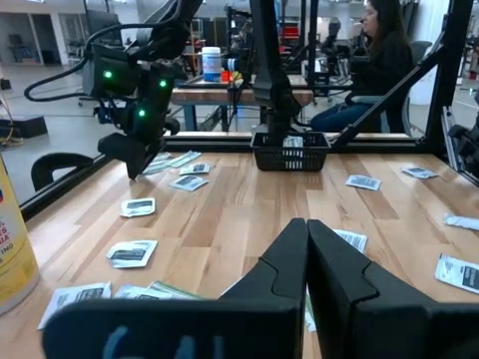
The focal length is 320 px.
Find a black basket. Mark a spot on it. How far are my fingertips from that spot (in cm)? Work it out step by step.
Where the fingertips would meet: at (311, 239), depth ≈ 11.0 cm
Black basket: at (276, 159), depth ≈ 63.7 cm
Ahead = object depth - fingertip depth = 63.7 - 11.0 = 52.7 cm
Right of the fingertips ≈ -1.8 cm
Down from the fingertips ≈ -6.5 cm
Distance = √(ahead² + right² + down²) = √(52.7² + (-1.8)² + (-6.5)²) = 53.1 cm
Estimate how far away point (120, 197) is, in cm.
52.6
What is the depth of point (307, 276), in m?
0.087
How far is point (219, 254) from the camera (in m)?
0.394
